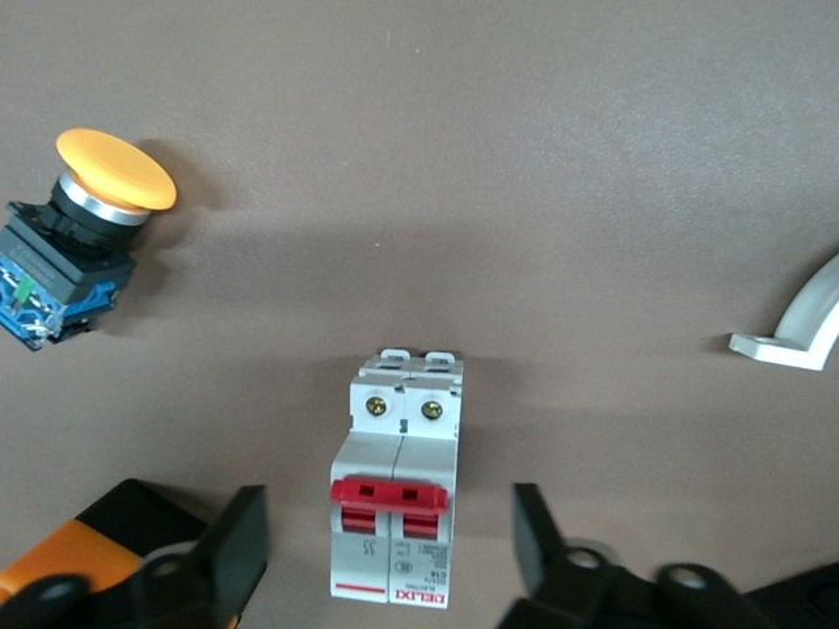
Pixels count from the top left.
Q1. the circuit breaker at pixel (396, 492) less than 57 mm from the end effector fingertips
Write 1 for yes and 0 for no.
A1. 1

